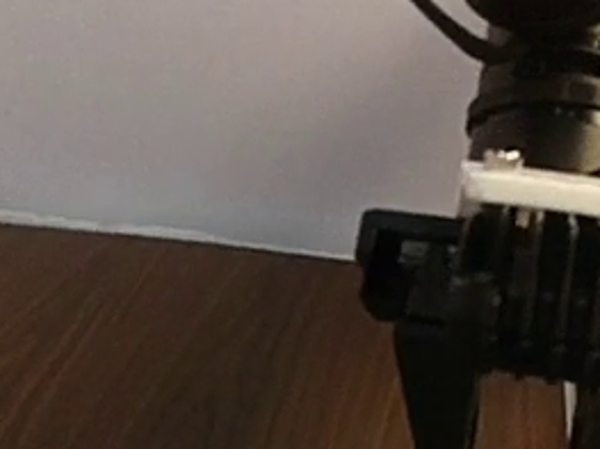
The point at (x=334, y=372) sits 24in from the camera.
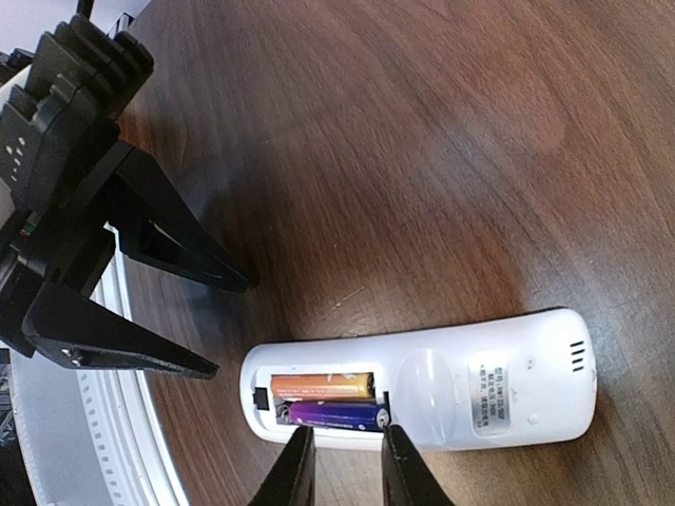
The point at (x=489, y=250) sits 5in from the camera.
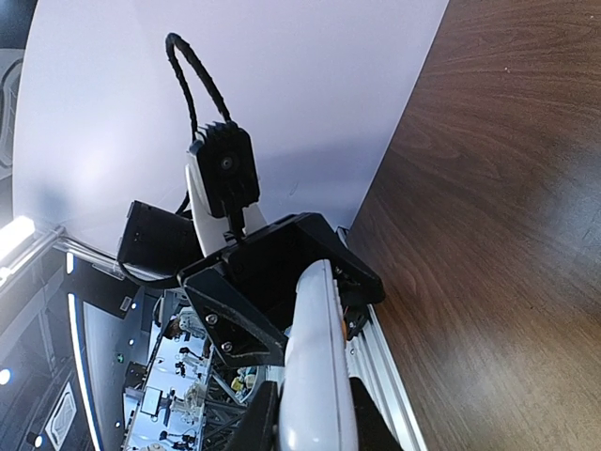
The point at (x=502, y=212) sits 12in from the camera.
